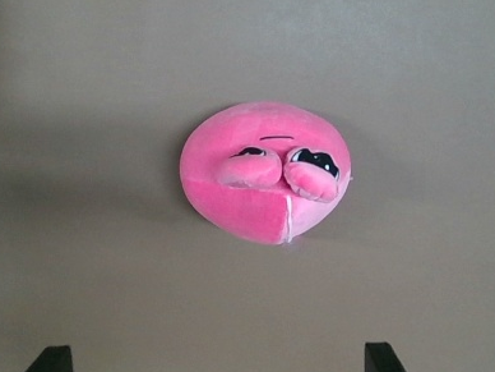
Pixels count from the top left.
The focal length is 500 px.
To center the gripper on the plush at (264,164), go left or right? right
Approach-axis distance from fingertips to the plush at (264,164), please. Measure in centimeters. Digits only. 27.6
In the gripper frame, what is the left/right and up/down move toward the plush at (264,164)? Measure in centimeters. right: 2.5, up: 3.6
